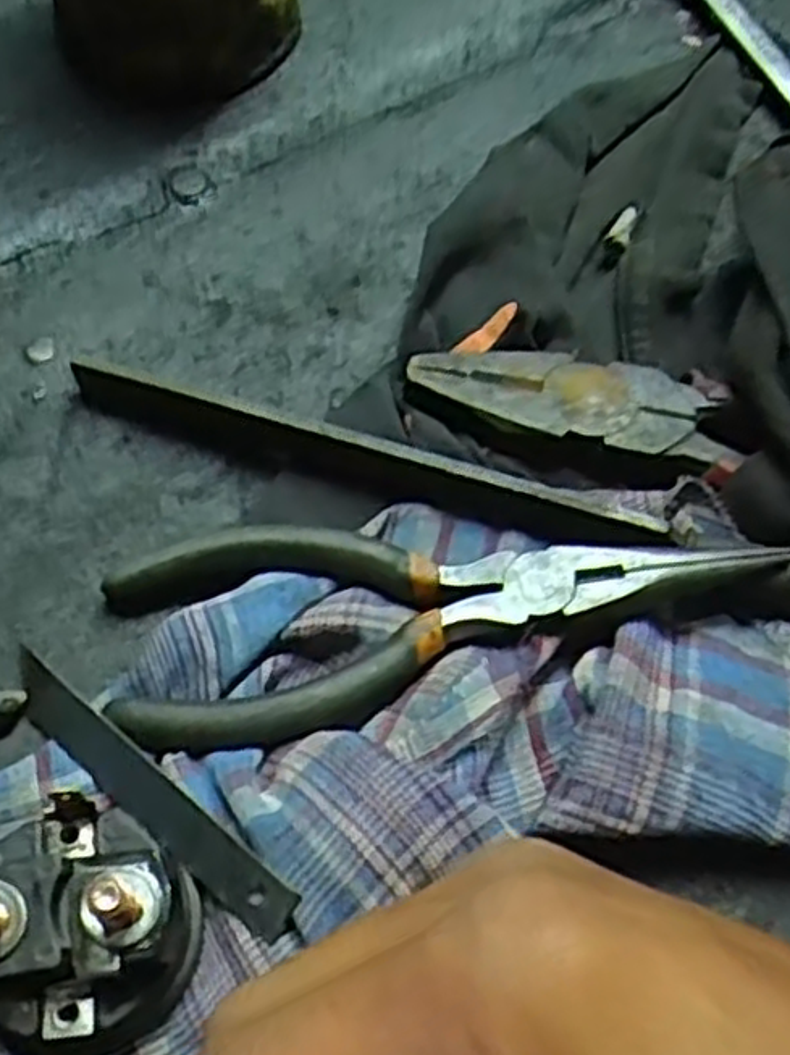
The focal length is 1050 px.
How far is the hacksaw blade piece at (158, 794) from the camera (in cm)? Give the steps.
Edges: (19, 670), (290, 930)
Real span across the view: about 8.0 cm
Span in pixels = sqrt((290 - 19)^2 + (930 - 670)^2) = 376 px
Depth = focal length * real span / span in pixels = 1050 * 8.0 / 376 = 22.3 cm
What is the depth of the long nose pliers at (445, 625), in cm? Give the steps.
Edges: (107, 715), (789, 556)
Real span across the view: about 15.7 cm
Span in pixels = sqrt((789 - 107)^2 + (715 - 556)^2) = 700 px
Depth = focal length * real span / span in pixels = 1050 * 15.7 / 700 = 23.6 cm
